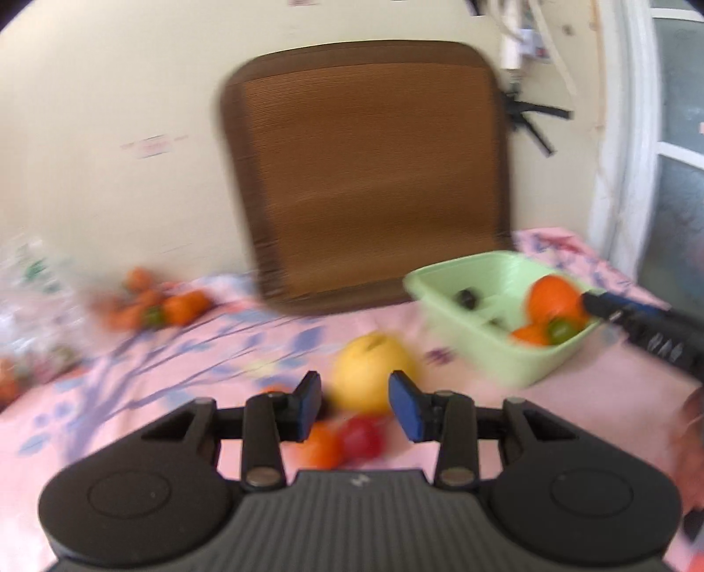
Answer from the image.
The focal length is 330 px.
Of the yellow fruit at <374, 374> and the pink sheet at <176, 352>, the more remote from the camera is the pink sheet.
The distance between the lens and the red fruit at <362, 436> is 18.7 cm.
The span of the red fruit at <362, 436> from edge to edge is 2.8 cm.
